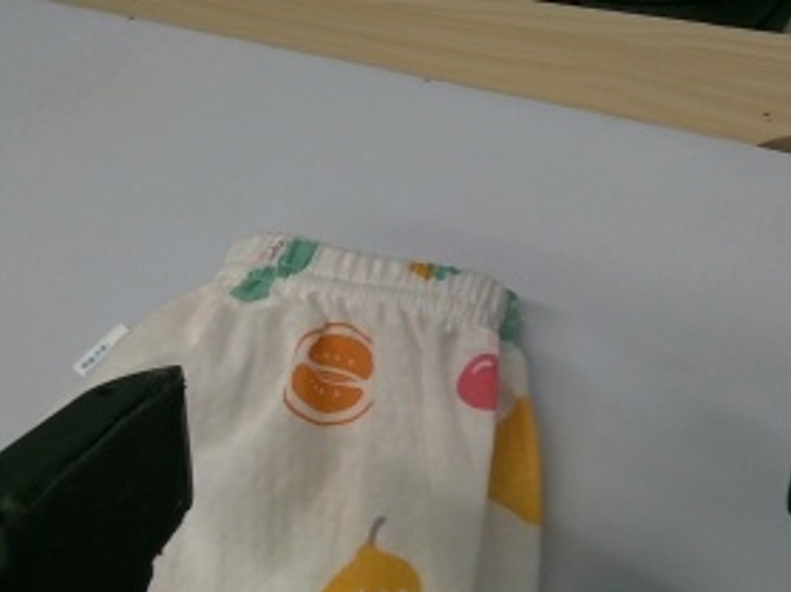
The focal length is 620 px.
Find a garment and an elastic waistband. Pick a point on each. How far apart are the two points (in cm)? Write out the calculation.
Garment: at (347, 565), depth ≈ 14.3 cm
Elastic waistband: at (284, 262), depth ≈ 17.1 cm
Gap across the image ≈ 7.7 cm
Depth gap = 17.1 - 14.3 = 2.8 cm
Distance = √(gap across the image² + depth gap²) = √(7.7² + 2.8²) = 8.2 cm
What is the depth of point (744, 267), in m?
0.178
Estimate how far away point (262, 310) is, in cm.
16.3
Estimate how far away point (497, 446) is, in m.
0.152
